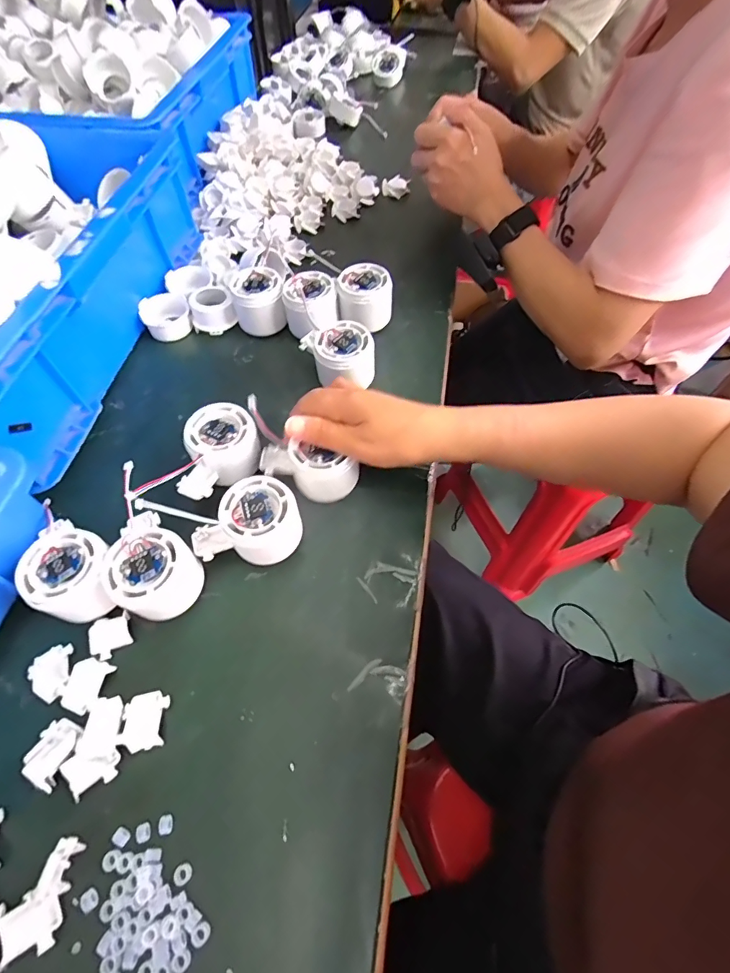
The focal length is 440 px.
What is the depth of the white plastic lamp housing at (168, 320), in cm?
49.8
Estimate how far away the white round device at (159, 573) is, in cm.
32.8
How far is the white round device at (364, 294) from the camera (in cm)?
48.3
